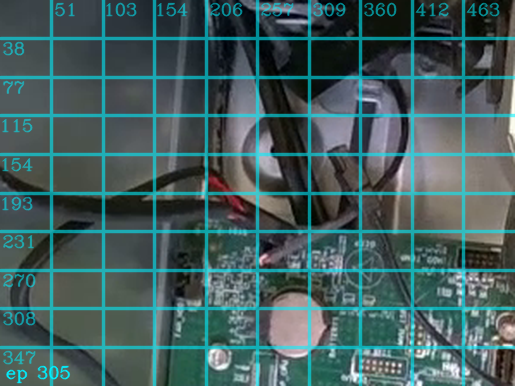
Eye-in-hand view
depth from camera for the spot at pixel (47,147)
0.158 metres
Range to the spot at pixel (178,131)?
0.222 metres
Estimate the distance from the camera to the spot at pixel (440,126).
0.221 metres
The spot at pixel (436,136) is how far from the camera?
0.221 metres
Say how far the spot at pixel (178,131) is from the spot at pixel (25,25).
0.078 metres
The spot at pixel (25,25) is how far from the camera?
0.148 metres
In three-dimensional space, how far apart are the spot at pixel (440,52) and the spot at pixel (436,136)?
0.031 metres
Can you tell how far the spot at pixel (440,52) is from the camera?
0.200 metres
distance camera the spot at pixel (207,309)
0.222 metres
